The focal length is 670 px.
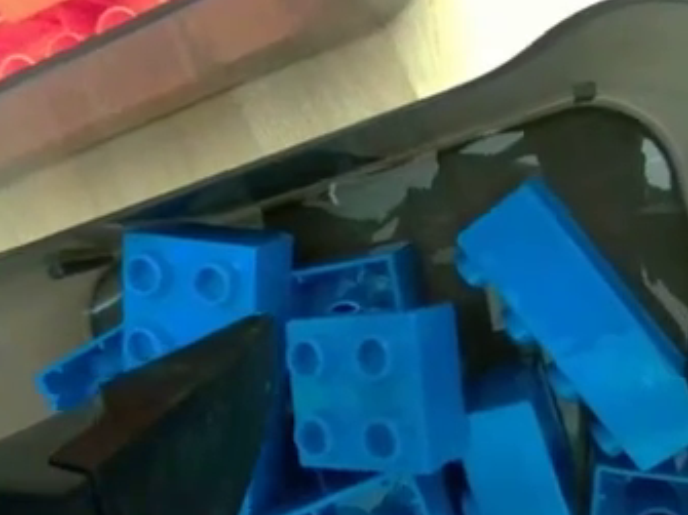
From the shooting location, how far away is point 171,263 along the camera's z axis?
14.9 centimetres

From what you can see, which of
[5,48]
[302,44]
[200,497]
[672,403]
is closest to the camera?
[200,497]

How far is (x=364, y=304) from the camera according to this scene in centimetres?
15.9

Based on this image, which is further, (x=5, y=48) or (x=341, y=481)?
(x=5, y=48)

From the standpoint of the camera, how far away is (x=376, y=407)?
0.135 m

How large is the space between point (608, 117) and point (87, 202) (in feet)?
0.504

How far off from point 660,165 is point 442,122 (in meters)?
0.056

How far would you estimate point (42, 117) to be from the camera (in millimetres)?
138

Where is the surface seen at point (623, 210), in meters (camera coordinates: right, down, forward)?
(0.070, -0.012, 0.158)

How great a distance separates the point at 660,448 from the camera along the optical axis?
0.132 metres

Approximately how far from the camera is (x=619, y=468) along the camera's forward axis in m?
0.142

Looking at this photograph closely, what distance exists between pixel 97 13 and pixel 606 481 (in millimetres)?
165

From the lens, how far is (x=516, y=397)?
14.7 cm

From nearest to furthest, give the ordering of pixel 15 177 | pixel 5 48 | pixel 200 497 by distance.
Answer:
1. pixel 200 497
2. pixel 5 48
3. pixel 15 177

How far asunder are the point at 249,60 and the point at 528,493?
0.379 feet

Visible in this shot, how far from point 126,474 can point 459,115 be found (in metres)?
0.103

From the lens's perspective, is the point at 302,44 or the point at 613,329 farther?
the point at 302,44

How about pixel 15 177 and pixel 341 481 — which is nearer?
pixel 341 481

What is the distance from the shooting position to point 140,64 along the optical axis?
12.3 centimetres

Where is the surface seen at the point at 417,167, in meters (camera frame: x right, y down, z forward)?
(0.020, -0.024, 0.174)

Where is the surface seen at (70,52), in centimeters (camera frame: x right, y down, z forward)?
(-4.1, -3.1, 10.5)

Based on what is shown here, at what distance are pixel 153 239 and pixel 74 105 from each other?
0.102 feet

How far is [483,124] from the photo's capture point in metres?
0.162
